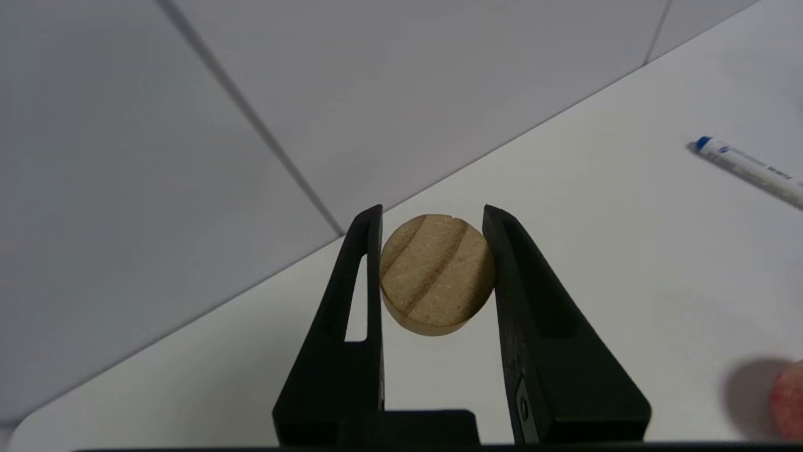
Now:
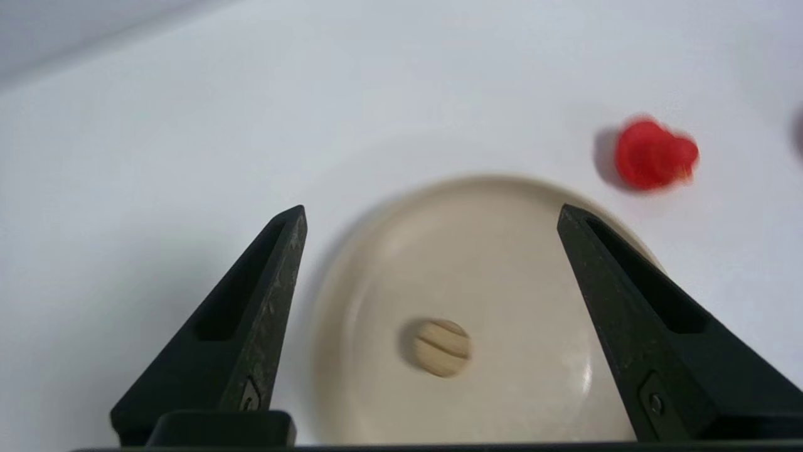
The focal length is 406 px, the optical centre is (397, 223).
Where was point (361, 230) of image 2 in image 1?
out of view
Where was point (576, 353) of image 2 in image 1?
out of view
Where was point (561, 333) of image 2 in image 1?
out of view
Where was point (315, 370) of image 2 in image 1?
out of view
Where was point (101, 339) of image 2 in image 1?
out of view
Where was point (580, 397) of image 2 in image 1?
out of view
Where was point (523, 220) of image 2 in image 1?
out of view
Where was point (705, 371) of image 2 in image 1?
on the gripper
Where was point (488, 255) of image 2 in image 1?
out of view
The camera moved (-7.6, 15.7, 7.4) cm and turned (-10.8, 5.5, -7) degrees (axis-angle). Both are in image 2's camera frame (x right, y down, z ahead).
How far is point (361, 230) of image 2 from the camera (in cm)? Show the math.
Match in image 1: out of view, so can't triangulate
Depth ~ 29.1 cm
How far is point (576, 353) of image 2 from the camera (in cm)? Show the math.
Match in image 1: out of view, so can't triangulate
Depth ~ 25.0 cm
